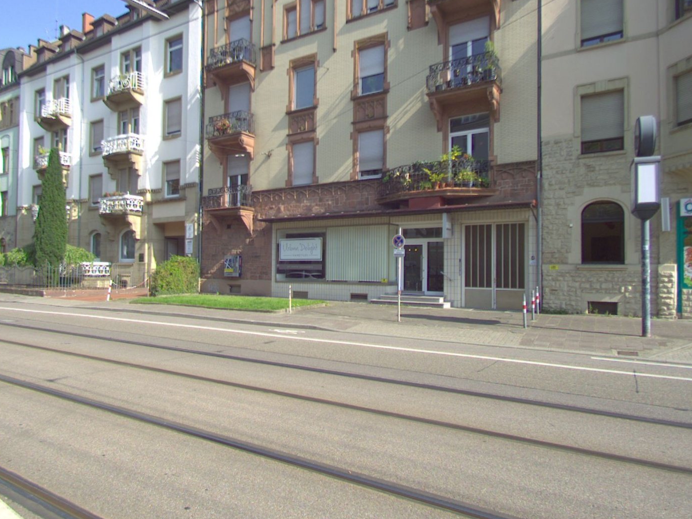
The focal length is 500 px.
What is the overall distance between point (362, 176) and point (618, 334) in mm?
11737

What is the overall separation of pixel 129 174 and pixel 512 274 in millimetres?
22055

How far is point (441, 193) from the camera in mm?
18486

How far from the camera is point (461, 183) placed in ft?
61.3

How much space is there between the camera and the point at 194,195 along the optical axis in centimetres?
2581

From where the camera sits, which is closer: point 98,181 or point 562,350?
point 562,350

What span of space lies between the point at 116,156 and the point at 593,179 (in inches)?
944

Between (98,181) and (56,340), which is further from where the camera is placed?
(98,181)

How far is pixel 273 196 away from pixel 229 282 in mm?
4815

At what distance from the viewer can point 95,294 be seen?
79.7 ft

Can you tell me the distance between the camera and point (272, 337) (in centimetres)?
1171

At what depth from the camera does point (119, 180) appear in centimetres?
2914

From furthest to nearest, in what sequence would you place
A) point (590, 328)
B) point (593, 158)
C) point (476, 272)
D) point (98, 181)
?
point (98, 181) → point (476, 272) → point (593, 158) → point (590, 328)

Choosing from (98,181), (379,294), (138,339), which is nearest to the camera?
(138,339)

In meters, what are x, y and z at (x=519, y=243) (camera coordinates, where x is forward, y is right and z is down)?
(18.36, 6.04, -0.56)

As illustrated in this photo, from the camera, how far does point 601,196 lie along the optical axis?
16.9 metres

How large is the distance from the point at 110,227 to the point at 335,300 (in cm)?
1590

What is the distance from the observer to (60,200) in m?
24.2

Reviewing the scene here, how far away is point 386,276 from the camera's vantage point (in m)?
20.5

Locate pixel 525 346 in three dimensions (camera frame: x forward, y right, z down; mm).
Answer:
(11918, 4035, 1909)

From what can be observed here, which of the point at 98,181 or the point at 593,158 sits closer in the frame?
the point at 593,158

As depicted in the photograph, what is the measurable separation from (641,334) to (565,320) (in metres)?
2.68

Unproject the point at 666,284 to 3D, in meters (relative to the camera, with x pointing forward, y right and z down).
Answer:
(15.95, 9.39, 0.72)
